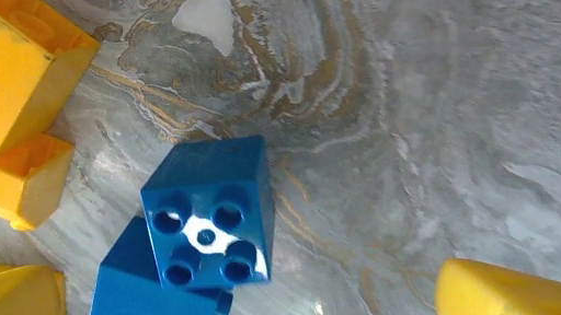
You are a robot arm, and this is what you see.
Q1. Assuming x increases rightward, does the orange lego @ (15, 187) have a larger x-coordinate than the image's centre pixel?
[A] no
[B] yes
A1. A

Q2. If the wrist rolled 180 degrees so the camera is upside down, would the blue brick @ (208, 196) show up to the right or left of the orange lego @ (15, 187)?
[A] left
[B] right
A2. A

